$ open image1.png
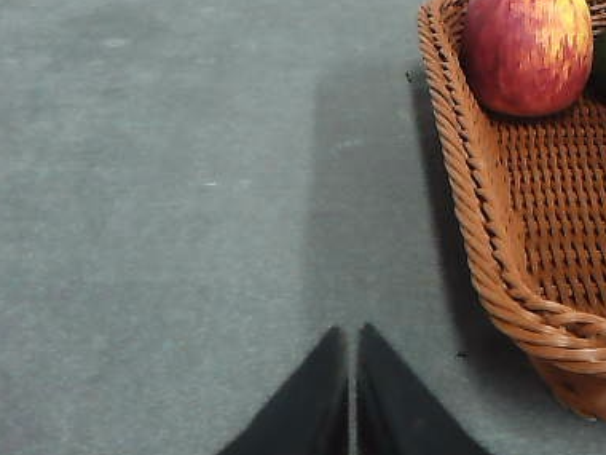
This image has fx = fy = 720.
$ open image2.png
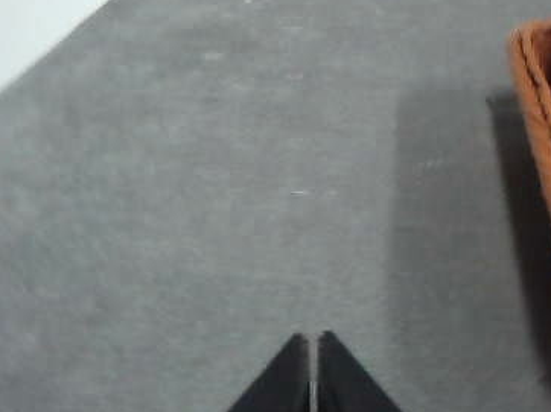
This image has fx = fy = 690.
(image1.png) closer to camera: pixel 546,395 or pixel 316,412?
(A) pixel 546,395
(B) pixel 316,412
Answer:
B
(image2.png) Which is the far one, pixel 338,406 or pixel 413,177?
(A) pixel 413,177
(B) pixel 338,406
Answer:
A
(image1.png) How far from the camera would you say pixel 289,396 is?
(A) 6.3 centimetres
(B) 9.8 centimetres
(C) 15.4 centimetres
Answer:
B
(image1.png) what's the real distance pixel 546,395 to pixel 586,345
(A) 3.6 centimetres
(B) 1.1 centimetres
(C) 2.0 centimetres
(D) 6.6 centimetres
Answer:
D
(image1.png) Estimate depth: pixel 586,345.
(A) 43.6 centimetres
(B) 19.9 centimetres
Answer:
B
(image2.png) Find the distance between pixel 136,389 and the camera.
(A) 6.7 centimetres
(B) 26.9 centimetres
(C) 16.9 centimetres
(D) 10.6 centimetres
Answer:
B
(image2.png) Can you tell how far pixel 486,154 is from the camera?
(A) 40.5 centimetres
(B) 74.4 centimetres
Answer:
A
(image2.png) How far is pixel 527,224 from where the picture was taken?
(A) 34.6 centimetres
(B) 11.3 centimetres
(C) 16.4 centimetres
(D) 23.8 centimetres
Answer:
A
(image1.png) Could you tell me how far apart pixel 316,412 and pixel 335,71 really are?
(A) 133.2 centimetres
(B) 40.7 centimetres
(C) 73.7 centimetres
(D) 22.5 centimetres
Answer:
B
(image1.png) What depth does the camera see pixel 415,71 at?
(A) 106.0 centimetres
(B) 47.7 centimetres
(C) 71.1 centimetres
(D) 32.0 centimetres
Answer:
B
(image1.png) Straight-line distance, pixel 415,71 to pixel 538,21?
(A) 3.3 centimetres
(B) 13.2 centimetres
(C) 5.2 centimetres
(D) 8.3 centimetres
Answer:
B
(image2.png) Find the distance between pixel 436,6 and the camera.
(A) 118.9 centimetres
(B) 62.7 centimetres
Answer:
B
